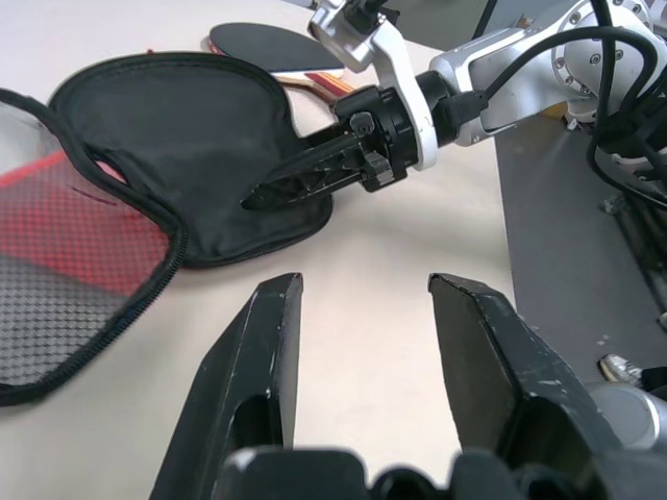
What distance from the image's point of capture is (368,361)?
0.218 m

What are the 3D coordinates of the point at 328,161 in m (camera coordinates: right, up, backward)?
(-0.002, 0.052, -0.238)

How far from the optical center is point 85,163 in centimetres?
25.0

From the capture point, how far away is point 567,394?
0.064m

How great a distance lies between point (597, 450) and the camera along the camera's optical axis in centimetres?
6.1

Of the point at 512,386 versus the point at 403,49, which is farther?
the point at 403,49

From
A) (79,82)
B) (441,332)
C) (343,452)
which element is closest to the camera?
(343,452)

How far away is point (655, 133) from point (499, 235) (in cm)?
12.3

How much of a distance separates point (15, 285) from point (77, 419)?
0.249ft

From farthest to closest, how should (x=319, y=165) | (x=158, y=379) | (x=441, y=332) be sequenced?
(x=319, y=165) > (x=158, y=379) > (x=441, y=332)

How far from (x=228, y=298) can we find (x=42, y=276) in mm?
91

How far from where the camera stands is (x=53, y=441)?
158 millimetres

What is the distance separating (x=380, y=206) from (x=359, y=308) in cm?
10.5

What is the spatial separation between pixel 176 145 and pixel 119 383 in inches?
7.09

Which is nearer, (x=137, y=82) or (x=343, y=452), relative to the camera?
(x=343, y=452)

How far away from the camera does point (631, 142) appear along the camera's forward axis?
24.7 cm

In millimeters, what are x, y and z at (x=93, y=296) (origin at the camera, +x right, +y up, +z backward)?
(-117, -22, -200)

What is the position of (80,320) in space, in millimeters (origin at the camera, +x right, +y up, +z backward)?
(-118, -32, -190)

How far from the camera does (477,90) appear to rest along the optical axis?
0.791 feet

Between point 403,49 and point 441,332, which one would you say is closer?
point 441,332

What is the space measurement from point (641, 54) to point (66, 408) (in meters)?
0.328

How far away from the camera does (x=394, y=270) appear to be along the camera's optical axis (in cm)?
27.3

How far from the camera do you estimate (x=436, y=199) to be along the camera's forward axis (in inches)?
13.66
